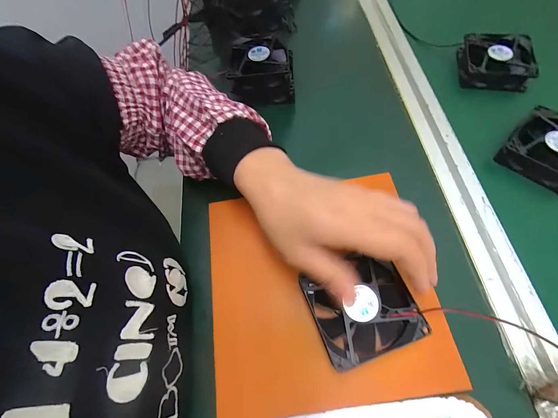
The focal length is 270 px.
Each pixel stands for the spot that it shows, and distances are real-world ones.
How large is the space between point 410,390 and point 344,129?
0.573 metres

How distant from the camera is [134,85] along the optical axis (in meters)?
0.260

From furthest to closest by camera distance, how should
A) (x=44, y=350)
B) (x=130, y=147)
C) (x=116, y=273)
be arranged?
(x=130, y=147), (x=116, y=273), (x=44, y=350)

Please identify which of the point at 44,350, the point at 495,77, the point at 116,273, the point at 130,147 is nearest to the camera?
the point at 44,350

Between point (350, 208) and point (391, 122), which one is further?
point (391, 122)

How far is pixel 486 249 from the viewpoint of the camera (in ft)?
0.907

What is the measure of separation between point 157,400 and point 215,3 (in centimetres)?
48.6

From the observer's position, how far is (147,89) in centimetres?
26.9

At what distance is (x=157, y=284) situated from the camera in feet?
0.732

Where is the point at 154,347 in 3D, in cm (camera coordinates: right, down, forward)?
(-9.1, 10.1, 19.9)

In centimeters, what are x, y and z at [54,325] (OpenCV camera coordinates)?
(-13.4, 7.0, 16.3)

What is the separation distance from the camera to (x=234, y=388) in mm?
234

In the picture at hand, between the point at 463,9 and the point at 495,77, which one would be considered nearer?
the point at 495,77

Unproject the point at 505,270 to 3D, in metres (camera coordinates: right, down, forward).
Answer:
(0.221, 0.060, 0.266)

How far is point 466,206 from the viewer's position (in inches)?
11.75

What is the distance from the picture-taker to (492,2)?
66.1 cm

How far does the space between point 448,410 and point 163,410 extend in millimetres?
214

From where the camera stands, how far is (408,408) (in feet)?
0.696

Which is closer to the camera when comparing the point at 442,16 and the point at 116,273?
the point at 116,273

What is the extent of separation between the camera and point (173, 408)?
0.209 metres

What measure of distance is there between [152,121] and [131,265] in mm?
146

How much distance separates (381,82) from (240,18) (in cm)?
29.3

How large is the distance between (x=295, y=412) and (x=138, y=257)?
0.177 m
